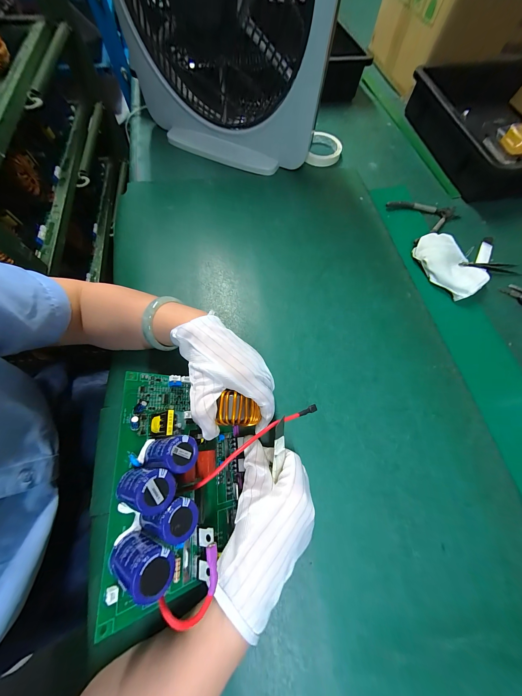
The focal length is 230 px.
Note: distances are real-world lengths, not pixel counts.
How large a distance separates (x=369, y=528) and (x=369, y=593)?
6.0cm

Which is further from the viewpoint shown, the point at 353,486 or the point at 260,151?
the point at 260,151

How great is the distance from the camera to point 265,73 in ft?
1.284

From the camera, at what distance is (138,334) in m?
0.291

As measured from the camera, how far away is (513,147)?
537mm

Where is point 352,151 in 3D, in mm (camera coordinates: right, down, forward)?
(214, -457, 531)

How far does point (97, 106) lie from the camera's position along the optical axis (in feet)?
1.801

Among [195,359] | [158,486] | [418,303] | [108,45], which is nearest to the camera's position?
[158,486]

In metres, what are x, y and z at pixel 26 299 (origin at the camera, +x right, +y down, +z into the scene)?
(-0.247, -0.051, 0.241)

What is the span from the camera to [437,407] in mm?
324

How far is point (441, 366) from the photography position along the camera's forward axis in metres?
0.347

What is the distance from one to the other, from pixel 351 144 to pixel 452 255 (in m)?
0.371

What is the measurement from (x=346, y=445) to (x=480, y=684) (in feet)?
0.789

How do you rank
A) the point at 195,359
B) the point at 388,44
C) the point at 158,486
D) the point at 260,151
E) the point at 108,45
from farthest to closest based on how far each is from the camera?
1. the point at 388,44
2. the point at 108,45
3. the point at 260,151
4. the point at 195,359
5. the point at 158,486

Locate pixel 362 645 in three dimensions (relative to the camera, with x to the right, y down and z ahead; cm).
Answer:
(10.4, 30.5, 23.4)

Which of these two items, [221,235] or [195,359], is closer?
[195,359]

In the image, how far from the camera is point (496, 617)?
245 mm

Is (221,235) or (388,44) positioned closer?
(221,235)

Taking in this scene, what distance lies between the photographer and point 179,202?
1.448ft

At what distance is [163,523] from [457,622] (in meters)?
0.332

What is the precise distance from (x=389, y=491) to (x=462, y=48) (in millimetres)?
1012

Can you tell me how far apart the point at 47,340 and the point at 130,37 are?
0.529 meters

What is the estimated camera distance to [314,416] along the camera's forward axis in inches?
12.50
